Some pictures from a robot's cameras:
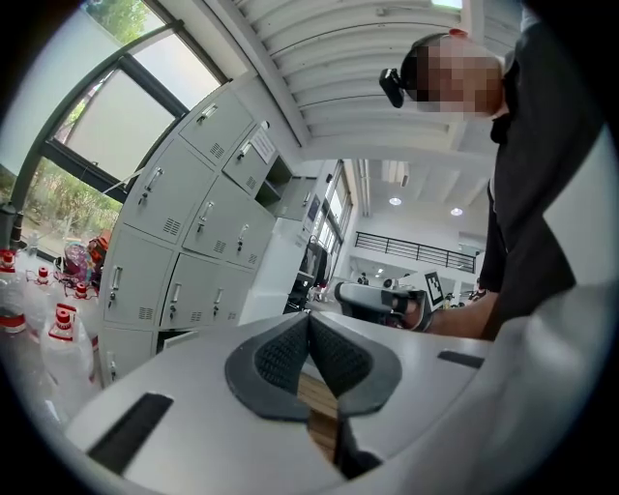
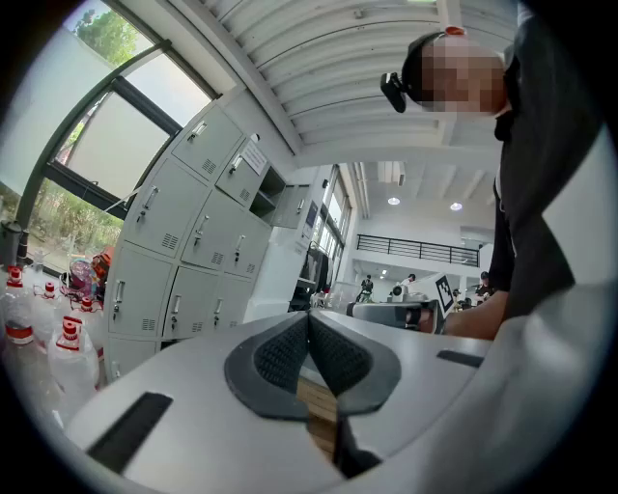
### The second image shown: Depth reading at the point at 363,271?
6.48 meters

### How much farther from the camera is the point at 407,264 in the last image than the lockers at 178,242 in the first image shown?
5.00 meters

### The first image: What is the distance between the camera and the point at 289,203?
1.14 meters

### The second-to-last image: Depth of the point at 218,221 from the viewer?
0.73 meters

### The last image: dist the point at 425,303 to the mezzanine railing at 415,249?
7.02 meters

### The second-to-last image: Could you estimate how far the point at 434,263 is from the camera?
5.14 meters

